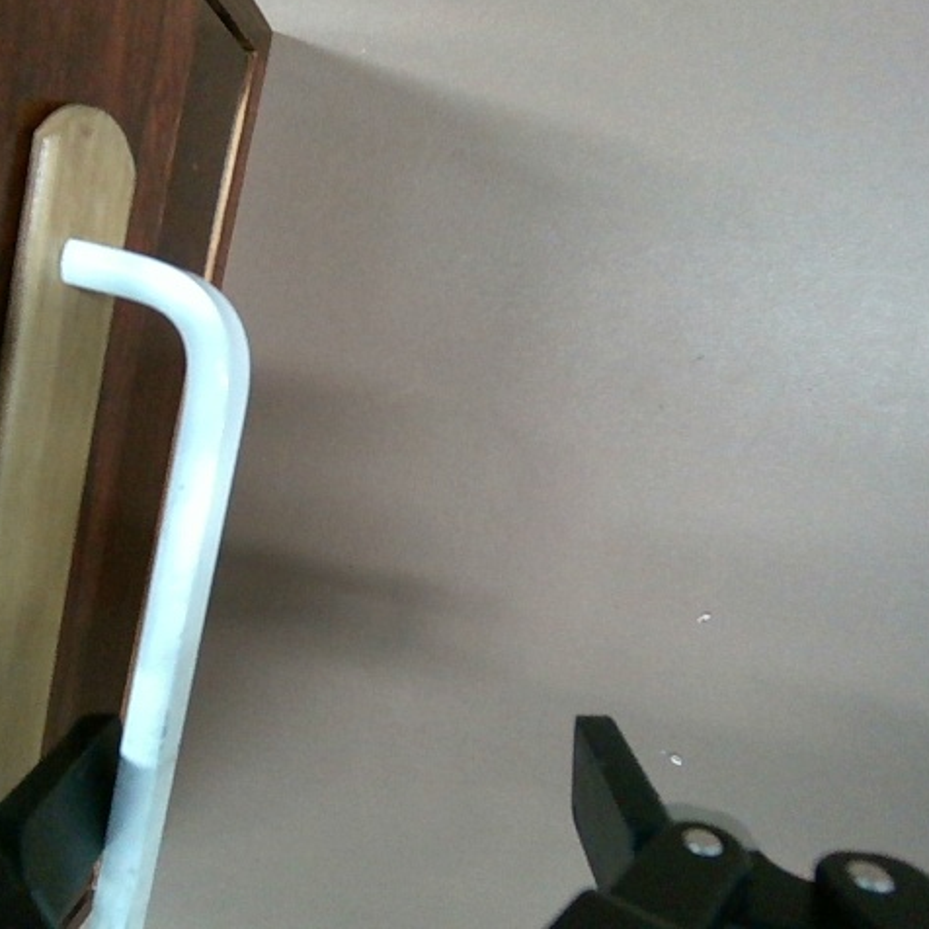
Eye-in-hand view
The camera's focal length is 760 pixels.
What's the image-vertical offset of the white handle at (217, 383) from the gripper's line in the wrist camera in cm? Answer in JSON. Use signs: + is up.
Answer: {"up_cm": 7.9}
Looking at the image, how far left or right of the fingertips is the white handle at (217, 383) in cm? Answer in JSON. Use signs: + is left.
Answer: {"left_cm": 1.9}
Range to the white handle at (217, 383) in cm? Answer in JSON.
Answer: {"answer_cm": 12.2}
